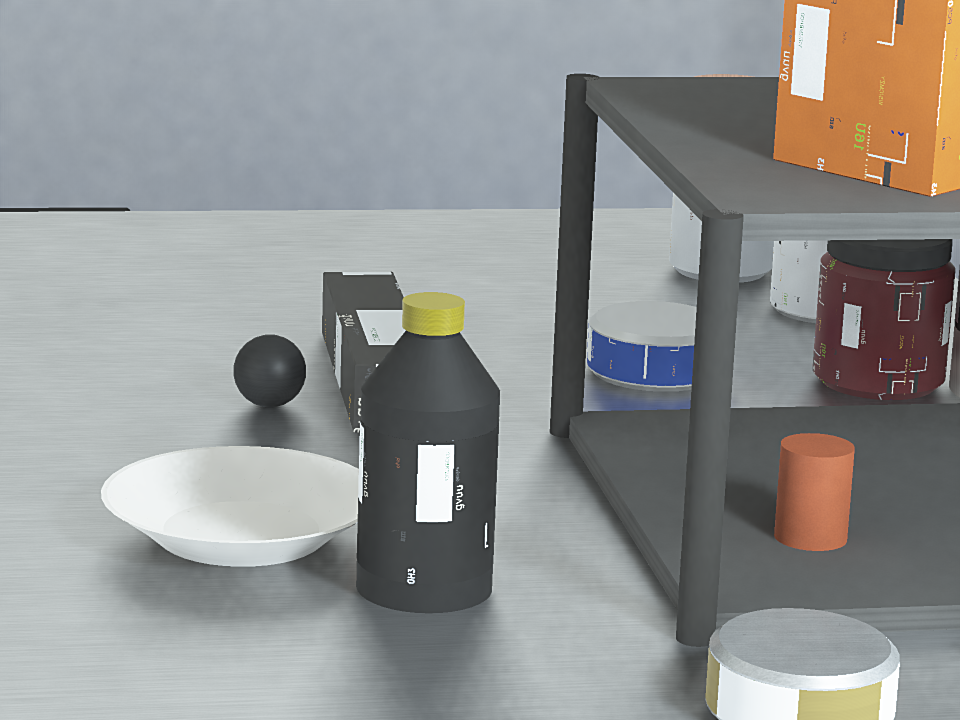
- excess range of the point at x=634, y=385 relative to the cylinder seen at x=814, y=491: 0.29 m
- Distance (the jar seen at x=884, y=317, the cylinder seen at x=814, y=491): 0.30 m
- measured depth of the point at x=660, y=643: 1.33 m
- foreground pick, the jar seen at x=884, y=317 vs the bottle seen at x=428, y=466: the bottle
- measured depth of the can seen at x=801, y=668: 1.22 m
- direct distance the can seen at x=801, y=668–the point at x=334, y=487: 0.34 m
